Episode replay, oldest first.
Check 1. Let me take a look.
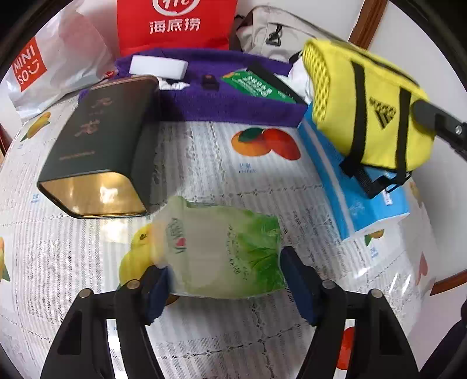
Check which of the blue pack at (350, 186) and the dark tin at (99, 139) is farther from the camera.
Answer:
the blue pack
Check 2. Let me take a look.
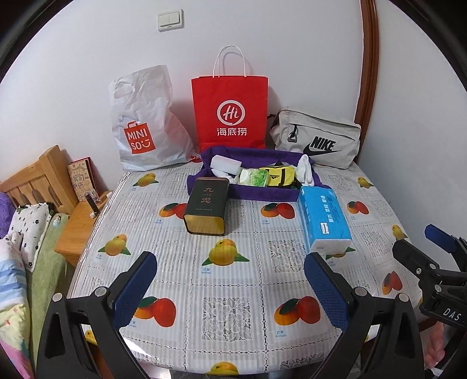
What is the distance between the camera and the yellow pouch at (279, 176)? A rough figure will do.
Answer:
roughly 472 millimetres
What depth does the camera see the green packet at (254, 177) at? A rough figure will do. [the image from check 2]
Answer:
roughly 451 millimetres
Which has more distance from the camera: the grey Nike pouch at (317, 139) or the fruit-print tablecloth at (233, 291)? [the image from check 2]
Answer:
the grey Nike pouch
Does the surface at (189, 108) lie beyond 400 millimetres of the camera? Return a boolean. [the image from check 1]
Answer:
false
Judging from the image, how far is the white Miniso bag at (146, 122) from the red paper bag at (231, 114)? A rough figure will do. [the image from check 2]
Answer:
roughly 255 millimetres
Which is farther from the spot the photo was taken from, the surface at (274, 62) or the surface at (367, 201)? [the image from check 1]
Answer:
the surface at (274, 62)
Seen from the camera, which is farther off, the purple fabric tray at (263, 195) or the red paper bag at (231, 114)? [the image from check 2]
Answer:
the red paper bag
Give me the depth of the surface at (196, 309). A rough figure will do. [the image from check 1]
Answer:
roughly 105 millimetres
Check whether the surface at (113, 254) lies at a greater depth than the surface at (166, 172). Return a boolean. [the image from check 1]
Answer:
false
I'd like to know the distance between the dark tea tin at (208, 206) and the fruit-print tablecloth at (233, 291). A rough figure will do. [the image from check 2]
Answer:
roughly 168 millimetres
